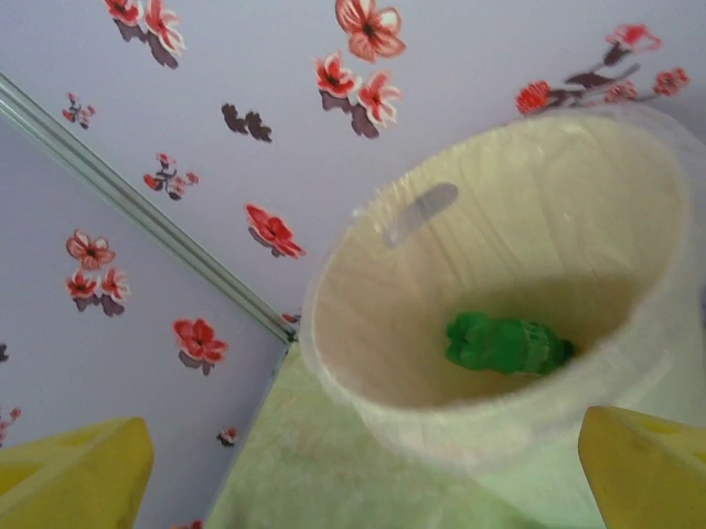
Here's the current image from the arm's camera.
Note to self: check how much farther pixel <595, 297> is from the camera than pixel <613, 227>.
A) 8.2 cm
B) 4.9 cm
A)
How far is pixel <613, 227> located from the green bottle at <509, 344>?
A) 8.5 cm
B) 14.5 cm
B)
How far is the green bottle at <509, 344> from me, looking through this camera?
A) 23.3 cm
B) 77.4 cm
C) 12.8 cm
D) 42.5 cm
D)
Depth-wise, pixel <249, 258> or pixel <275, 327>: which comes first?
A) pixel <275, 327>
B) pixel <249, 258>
B)
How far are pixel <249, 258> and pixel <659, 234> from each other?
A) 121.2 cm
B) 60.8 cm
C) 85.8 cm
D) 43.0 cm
B)
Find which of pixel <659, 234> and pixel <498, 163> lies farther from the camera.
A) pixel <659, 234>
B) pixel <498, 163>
B)
